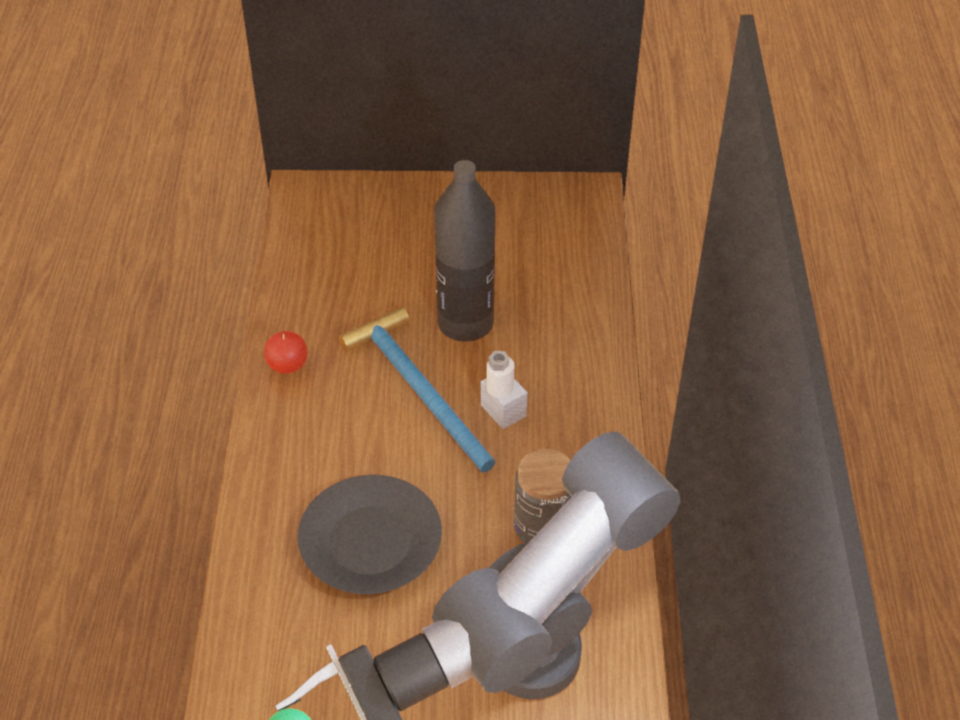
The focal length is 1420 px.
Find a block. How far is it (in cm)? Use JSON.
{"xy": [505, 406], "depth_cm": 201.9}
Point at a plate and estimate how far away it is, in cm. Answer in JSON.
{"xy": [369, 534], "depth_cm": 192.7}
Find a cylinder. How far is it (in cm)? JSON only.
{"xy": [500, 380], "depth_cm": 199.3}
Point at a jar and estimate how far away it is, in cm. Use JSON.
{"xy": [538, 491], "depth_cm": 182.5}
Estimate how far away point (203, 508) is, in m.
3.023
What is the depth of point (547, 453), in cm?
186.6
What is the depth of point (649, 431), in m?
3.166
